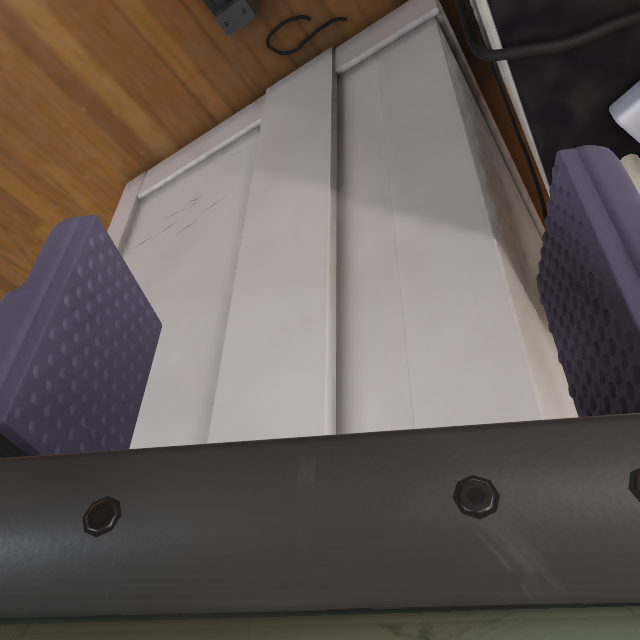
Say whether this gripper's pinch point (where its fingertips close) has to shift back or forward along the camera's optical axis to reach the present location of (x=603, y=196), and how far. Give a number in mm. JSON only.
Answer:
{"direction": "back", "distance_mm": 33}

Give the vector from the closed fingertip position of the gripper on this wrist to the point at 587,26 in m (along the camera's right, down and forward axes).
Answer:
(0.181, -0.185, 0.259)

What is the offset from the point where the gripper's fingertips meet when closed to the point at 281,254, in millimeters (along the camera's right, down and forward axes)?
(-56, -77, 677)

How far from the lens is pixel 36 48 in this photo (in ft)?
3.82

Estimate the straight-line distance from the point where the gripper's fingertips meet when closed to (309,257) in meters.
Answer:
0.64

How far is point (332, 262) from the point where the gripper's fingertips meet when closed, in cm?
61.4

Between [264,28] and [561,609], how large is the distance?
4.062 ft

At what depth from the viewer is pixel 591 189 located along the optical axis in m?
0.10

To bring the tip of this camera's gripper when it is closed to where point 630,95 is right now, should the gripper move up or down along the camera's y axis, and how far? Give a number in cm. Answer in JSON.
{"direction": "up", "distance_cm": 14.8}

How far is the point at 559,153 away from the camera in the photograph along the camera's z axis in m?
0.11

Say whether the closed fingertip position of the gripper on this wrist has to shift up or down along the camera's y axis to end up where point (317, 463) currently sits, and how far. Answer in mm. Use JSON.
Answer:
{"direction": "down", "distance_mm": 33}

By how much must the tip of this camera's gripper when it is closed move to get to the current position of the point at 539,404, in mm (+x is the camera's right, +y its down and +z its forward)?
(184, 88, 352)

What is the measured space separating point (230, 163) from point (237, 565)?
1.16m

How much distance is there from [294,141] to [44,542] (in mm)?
986

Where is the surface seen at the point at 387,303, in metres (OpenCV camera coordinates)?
(0.078, -0.019, 0.658)

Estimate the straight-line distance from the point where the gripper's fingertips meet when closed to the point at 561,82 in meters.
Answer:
0.37

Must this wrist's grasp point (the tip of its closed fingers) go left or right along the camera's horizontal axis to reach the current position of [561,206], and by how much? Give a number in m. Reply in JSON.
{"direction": "right", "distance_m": 0.045}

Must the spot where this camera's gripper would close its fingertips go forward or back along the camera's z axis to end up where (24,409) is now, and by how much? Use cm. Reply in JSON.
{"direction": "back", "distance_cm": 3.7}

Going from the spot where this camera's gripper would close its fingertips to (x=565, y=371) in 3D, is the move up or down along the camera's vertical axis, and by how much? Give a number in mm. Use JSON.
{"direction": "down", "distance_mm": 26}

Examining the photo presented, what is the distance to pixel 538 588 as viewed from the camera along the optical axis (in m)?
0.05
